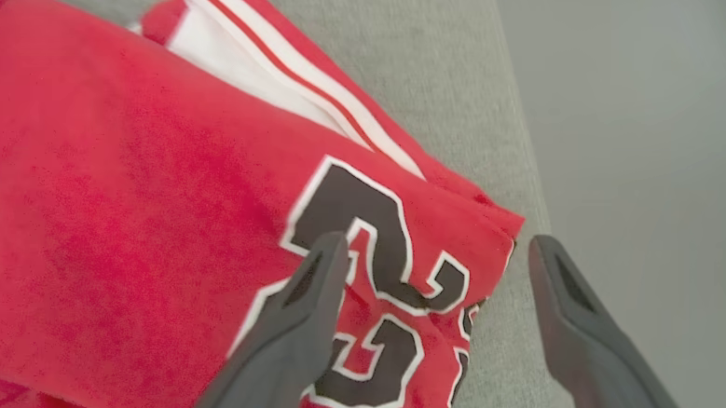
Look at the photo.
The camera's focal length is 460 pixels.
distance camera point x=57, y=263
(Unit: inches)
6 in
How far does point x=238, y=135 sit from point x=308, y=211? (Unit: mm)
38 mm
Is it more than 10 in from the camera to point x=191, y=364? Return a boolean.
false
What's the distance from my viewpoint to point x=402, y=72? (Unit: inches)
9 in
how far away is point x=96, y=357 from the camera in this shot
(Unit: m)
0.15 m
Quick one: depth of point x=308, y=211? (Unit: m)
0.18 m
